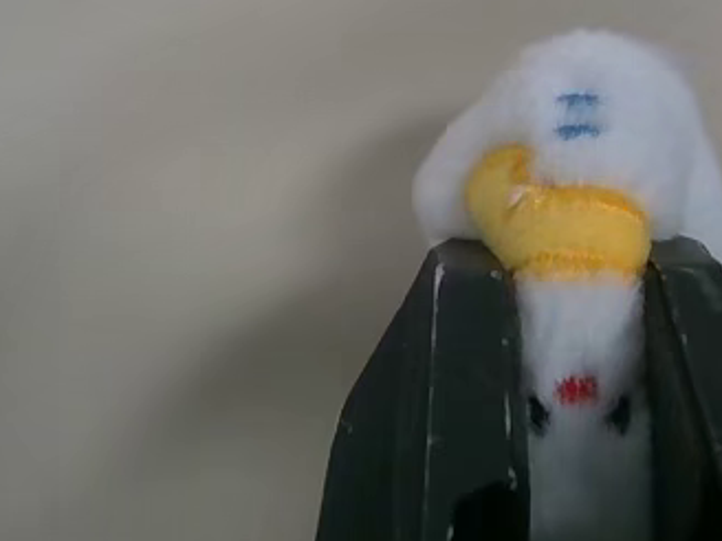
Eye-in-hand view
Report the depth value at the white pompom charm seen at 575,166.
[A] 80 mm
[B] 146 mm
[A]

Range to the surface at 588,511?
[A] 75 mm
[B] 136 mm
[A]

How far is the surface at 511,78 from where the picture was taken?
[A] 160 mm
[B] 87 mm
[B]

Distance of the surface at 469,135 from the lens?
[A] 192 mm
[B] 90 mm
[C] 20 mm
[D] 42 mm
[B]

Which one's further back, the surface at 483,491 or the surface at 469,113?
[A] the surface at 483,491
[B] the surface at 469,113
[B]

Quick one: depth of the surface at 491,203?
[A] 84 mm
[B] 362 mm
[C] 40 mm
[D] 174 mm
[A]

Between the surface at 469,113 and the white pompom charm seen at 575,166, how far is it?
[A] 15 mm
[B] 31 mm
[C] 62 mm
[A]

I'd like the distance from the camera to the surface at 403,352.
[A] 72 mm
[B] 38 mm
[C] 20 mm
[D] 11 mm
[A]

